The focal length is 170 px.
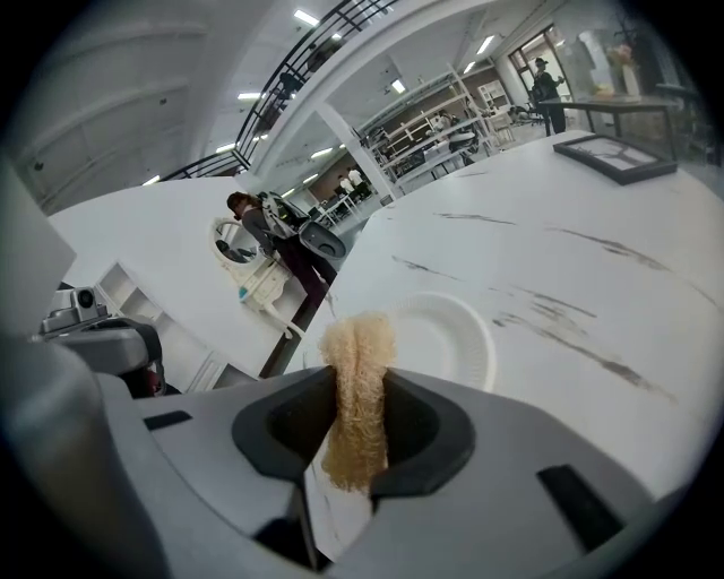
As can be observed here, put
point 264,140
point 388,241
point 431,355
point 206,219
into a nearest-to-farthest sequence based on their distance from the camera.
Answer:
point 431,355 → point 388,241 → point 206,219 → point 264,140

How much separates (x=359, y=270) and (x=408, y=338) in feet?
0.662

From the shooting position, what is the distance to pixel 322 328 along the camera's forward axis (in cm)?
27.8

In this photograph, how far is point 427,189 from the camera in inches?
17.06

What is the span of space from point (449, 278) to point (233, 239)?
2.407 m

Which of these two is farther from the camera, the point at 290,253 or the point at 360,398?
the point at 290,253

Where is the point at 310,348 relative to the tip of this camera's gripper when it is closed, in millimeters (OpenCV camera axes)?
(-73, 51, 154)

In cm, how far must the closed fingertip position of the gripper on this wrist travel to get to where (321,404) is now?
3.3

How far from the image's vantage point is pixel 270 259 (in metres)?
1.919

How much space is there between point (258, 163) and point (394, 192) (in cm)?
335.9

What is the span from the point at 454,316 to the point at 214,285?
214.8cm

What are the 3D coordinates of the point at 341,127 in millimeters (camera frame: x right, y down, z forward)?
(-341, -2827, 2420)

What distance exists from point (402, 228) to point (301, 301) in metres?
2.259

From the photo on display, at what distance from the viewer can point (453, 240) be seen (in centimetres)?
22.7

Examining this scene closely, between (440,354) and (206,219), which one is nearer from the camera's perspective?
(440,354)

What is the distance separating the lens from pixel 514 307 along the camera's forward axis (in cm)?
11.8

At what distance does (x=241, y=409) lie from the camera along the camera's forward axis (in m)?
0.049

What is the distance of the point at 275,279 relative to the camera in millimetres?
1687

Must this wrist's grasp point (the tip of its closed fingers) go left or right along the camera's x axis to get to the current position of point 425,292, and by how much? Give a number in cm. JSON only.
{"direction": "right", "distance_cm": 8.4}

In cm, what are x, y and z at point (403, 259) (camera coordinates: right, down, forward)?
(7.1, -4.1, 27.5)

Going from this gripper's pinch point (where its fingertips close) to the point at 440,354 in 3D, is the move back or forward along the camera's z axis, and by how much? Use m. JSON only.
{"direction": "forward", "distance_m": 0.029}

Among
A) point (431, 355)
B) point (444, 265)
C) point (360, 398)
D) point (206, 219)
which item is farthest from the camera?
point (206, 219)

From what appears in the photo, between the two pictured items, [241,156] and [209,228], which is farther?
[241,156]

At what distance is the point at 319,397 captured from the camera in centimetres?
7.8

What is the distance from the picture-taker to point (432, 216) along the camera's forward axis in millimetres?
309

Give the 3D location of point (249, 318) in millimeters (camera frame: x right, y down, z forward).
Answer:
(-1282, 393, 1765)

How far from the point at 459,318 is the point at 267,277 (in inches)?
71.87
